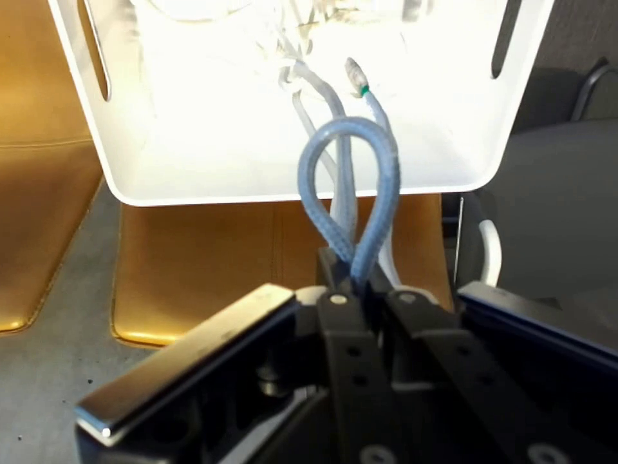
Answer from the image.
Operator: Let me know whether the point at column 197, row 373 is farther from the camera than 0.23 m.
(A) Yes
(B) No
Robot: B
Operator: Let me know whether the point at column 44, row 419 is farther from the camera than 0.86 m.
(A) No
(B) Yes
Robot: A
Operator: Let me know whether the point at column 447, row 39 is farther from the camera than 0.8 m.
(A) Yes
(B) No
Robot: B
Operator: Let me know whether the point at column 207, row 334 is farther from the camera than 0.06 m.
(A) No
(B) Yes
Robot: B
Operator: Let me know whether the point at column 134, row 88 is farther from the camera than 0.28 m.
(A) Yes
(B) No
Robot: A
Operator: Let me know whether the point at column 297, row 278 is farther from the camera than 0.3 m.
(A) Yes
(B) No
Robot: A
